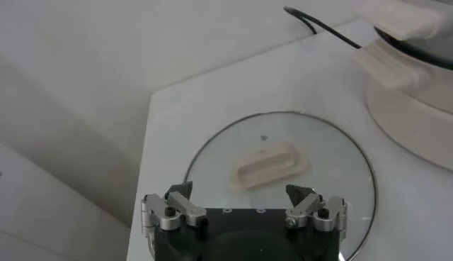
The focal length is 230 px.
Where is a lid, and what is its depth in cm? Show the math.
Location: (337, 173)
Endpoints: (207, 142), (376, 206)
Span in the image = sqrt((376 - 207)^2 + (206 - 142)^2) = 181 px
Real span ≈ 27.1 cm
Depth = focal length * real span / span in the image = 230 * 27.1 / 181 = 34.4 cm
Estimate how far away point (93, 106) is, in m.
0.590
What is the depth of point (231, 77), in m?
0.550
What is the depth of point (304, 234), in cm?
14.0
